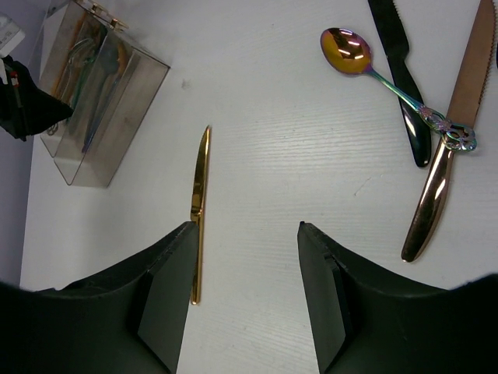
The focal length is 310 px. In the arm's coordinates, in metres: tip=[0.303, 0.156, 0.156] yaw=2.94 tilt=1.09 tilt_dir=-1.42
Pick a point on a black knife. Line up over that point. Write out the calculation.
Black knife: pixel (405, 78)
Spot straight below the gripper: (344, 227)
Gap right in the image: about 0.059 m
Gap up in the image: about 0.124 m
Image right, in the arm's axes = (cos(yaw), sin(yaw)) = (cos(2.94), sin(2.94)) = (-0.980, 0.200)
Image up, in the arm's axes = (-sin(yaw), cos(yaw)) = (-0.200, -0.980)
Move = gap right * image right + gap up * image up = 0.059 * (-0.980, 0.200) + 0.124 * (-0.200, -0.980) = (-0.083, -0.110) m
New position = tip + move = (0.303, 0.156) + (-0.083, -0.110) = (0.220, 0.046) m
Distance to move = sqrt((-0.083)^2 + (-0.110)^2) = 0.138 m
Lined up already (within 0.02 m)? 0.138 >= 0.02, so no
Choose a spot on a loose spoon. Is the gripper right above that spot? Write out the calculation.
Loose spoon: pixel (348, 51)
Spot straight below the gripper: (344, 227)
Gap right in the image: about 0.017 m
Gap up in the image: about 0.157 m
Image right, in the arm's axes = (cos(yaw), sin(yaw)) = (cos(2.94), sin(2.94)) = (-0.980, 0.200)
Image up, in the arm's axes = (-sin(yaw), cos(yaw)) = (-0.200, -0.980)
Move = gap right * image right + gap up * image up = 0.017 * (-0.980, 0.200) + 0.157 * (-0.200, -0.980) = (-0.048, -0.150) m
New position = tip + move = (0.303, 0.156) + (-0.048, -0.150) = (0.255, 0.006) m
Distance to move = sqrt((-0.048)^2 + (-0.150)^2) = 0.157 m
Lined up (within 0.02 m)? 0.157 >= 0.02, so no
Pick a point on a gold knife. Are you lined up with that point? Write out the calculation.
Gold knife: pixel (199, 210)
Spot straight below the gripper: (344, 227)
Gap right in the image: about -0.176 m
Gap up in the image: about 0.021 m
Image right, in the arm's axes = (cos(yaw), sin(yaw)) = (cos(2.94), sin(2.94)) = (-0.980, 0.200)
Image up, in the arm's axes = (-sin(yaw), cos(yaw)) = (-0.200, -0.980)
Move = gap right * image right + gap up * image up = -0.176 * (-0.980, 0.200) + 0.021 * (-0.200, -0.980) = (0.168, -0.056) m
New position = tip + move = (0.303, 0.156) + (0.168, -0.056) = (0.471, 0.100) m
Distance to move = sqrt(0.168^2 + (-0.056)^2) = 0.177 m
Lined up (within 0.02 m)? 0.177 >= 0.02, so no
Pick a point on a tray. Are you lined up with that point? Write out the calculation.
Tray: pixel (117, 109)
Spot straight below the gripper: (344, 227)
Gap right in the image: about -0.322 m
Gap up in the image: about 0.175 m
Image right, in the arm's axes = (cos(yaw), sin(yaw)) = (cos(2.94), sin(2.94)) = (-0.980, 0.200)
Image up, in the arm's axes = (-sin(yaw), cos(yaw)) = (-0.200, -0.980)
Move = gap right * image right + gap up * image up = -0.322 * (-0.980, 0.200) + 0.175 * (-0.200, -0.980) = (0.281, -0.236) m
New position = tip + move = (0.303, 0.156) + (0.281, -0.236) = (0.584, -0.080) m
Distance to move = sqrt(0.281^2 + (-0.236)^2) = 0.367 m
Lined up (within 0.02 m)? 0.367 >= 0.02, so no
